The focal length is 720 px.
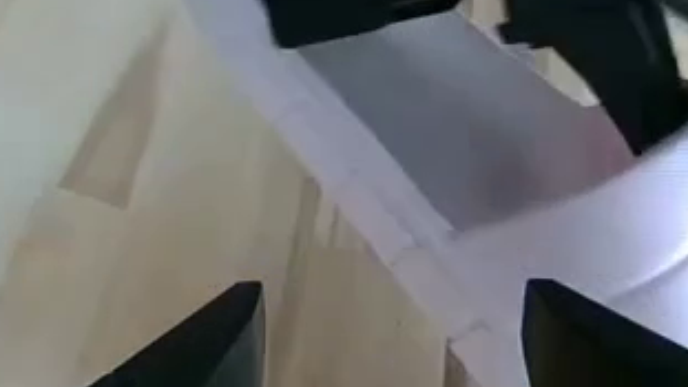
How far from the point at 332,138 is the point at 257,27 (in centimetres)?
3.6

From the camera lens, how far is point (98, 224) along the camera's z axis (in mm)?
321

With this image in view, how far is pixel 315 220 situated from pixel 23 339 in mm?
152

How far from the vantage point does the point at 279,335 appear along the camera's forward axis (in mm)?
343

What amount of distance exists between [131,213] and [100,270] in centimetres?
3.1

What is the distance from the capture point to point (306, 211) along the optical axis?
0.376 metres

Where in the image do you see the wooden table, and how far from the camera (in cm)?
(58, 166), 32.1 cm

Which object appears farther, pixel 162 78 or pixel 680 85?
pixel 162 78

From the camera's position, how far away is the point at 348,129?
18.4 cm

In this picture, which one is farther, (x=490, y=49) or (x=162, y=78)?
(x=162, y=78)

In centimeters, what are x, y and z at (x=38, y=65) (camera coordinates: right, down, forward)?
(-14.3, -6.0, 33.4)

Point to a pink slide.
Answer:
(501,186)

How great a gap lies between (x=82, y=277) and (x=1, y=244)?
3.6cm

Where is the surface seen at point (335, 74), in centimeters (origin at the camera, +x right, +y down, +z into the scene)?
(-0.2, -3.1, 18.4)

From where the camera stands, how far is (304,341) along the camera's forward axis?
0.348m

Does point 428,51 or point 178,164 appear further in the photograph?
point 178,164

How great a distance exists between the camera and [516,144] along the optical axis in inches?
7.29

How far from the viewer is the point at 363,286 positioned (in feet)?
1.235

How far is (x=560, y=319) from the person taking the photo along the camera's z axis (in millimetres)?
91
